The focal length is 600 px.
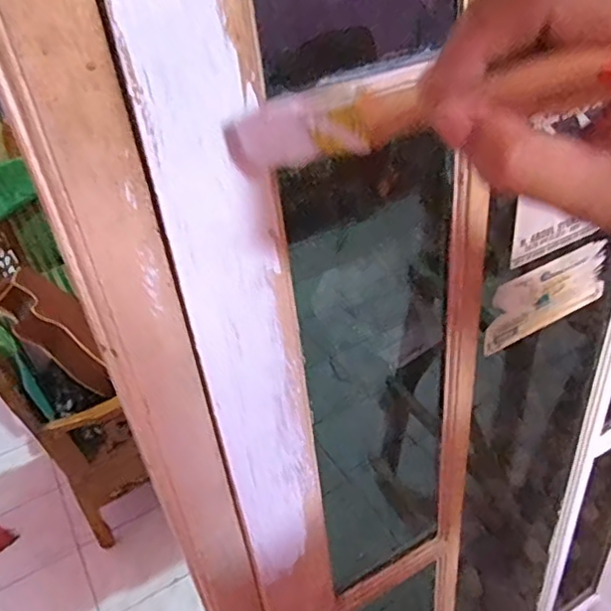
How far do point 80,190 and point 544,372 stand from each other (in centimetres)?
178.3

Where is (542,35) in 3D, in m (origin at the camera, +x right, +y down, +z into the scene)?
(0.069, -0.078, 0.172)

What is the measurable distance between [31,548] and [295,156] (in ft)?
7.716

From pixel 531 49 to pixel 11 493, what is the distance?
260.5 cm

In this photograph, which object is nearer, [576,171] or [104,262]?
[576,171]

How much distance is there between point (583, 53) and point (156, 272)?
21.5cm

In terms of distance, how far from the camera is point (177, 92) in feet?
0.868

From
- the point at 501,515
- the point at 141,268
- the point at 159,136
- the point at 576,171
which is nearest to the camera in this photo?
the point at 576,171

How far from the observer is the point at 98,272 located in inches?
11.59

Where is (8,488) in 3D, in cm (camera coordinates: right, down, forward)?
(-114.9, 70.8, 236.6)

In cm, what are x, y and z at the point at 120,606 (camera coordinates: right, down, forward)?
(-59.9, 97.7, 197.5)

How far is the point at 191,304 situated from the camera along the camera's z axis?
319 millimetres

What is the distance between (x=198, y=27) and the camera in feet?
0.836

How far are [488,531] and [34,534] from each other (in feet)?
5.270

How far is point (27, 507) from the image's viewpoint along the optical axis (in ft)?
7.533

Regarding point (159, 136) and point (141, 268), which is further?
point (141, 268)

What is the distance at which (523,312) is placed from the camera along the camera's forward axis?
1.656ft

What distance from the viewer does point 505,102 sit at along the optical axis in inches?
7.39

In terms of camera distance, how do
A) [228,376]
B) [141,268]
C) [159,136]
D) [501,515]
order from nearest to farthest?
[159,136]
[141,268]
[228,376]
[501,515]

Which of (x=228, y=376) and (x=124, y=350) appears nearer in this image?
(x=124, y=350)

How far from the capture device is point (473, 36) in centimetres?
18.6

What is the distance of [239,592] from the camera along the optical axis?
0.504 metres

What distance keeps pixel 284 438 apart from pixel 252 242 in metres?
0.158
